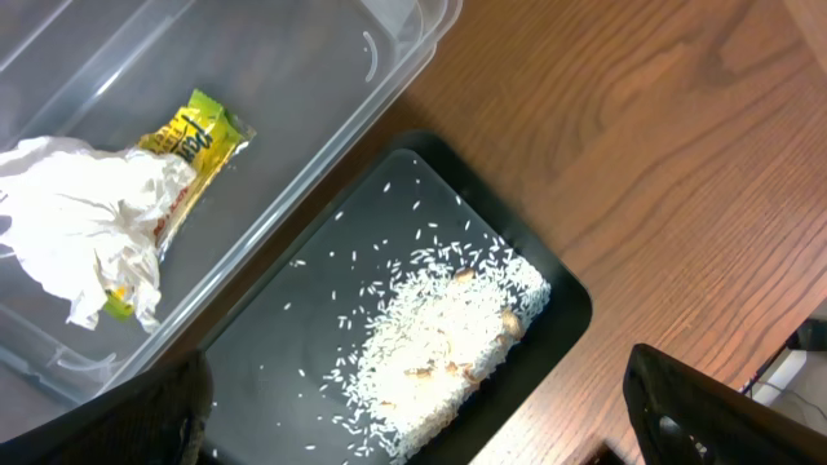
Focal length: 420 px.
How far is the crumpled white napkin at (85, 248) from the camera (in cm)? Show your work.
Physical span ~ 9.8 cm
Endpoints: (74, 323), (100, 150)
Span in pixels = sqrt((100 - 74)**2 + (323 - 150)**2) = 175 px
Depth = focal length * physical span / span in pixels = 420 * 9.8 / 175 = 23.5 cm
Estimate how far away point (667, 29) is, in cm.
32.1
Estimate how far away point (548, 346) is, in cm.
30.4
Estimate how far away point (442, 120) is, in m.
0.293
